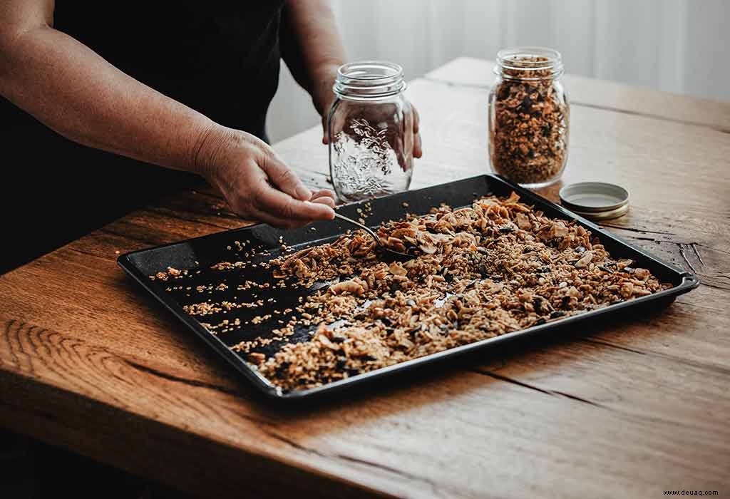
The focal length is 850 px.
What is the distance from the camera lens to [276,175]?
1.17 metres

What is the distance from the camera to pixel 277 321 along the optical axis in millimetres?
1046

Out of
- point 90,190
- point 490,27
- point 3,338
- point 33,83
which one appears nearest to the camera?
point 3,338

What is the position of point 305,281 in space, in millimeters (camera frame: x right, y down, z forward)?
(-80, 44, 1144)

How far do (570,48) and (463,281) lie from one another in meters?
1.83

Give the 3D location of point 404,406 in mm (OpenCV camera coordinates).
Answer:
(42, 166, 895)

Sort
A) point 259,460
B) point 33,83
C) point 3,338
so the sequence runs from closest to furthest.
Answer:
point 259,460, point 3,338, point 33,83

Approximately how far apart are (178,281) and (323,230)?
252 millimetres

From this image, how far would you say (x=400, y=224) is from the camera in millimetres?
1227

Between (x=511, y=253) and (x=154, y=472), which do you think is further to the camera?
(x=511, y=253)

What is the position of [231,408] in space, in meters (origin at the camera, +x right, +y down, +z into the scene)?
(-0.14, 0.17, 0.90)

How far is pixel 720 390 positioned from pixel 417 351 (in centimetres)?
33

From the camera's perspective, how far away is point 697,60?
2.59 meters

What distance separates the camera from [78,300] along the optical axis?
1.12 m

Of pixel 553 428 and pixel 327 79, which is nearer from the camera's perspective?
pixel 553 428

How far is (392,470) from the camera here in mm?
799

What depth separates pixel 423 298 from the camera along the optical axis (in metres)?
1.06

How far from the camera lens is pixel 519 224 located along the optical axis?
1.27 metres

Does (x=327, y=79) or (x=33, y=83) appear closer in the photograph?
(x=33, y=83)

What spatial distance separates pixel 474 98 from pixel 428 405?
43.9 inches

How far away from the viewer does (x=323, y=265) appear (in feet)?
3.89

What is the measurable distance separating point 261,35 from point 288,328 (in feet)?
2.43

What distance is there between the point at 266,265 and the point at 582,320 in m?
0.45
